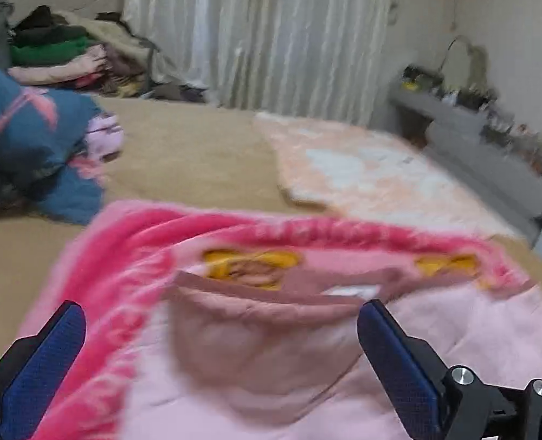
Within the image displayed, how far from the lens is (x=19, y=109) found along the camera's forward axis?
1.440 feet

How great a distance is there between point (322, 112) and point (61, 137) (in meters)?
2.43

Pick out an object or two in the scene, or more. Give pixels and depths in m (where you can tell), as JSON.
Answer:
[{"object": "bright pink cartoon blanket", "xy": [123, 269], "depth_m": 0.441}, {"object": "peach blanket", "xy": [372, 177], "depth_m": 1.007}, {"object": "dusty-pink collar", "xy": [256, 293]}]

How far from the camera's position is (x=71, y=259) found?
40.8 centimetres

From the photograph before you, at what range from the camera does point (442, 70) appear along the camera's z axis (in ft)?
8.20

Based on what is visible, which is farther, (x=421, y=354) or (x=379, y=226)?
(x=379, y=226)

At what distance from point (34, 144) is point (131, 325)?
1.226 feet

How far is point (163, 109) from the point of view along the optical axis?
132.3 centimetres

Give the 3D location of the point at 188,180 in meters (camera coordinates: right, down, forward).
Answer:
(-0.194, -0.094, 0.775)

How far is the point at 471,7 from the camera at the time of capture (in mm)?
1980

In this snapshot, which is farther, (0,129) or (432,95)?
(432,95)

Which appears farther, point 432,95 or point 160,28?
point 432,95

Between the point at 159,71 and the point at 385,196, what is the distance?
202.4 cm

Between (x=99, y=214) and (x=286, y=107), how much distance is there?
91.80 inches

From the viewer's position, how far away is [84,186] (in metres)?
0.58

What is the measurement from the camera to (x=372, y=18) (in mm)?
2291

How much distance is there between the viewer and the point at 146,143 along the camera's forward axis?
0.94 meters

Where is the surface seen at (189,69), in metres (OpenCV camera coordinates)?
(-0.600, -1.170, 2.345)
